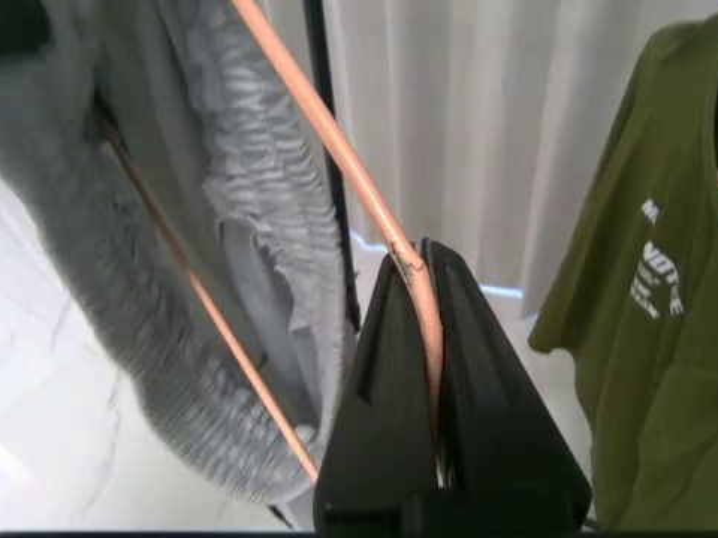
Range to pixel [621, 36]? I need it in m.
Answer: Roughly 0.908 metres.
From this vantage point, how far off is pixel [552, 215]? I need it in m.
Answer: Its depth is about 1.226 metres.
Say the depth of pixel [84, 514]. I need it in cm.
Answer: That's 114.1 centimetres.
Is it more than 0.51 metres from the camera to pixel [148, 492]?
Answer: yes
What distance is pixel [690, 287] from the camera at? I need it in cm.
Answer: Roughly 44.0 centimetres.
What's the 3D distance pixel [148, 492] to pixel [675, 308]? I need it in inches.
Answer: Somewhere around 46.9 inches.
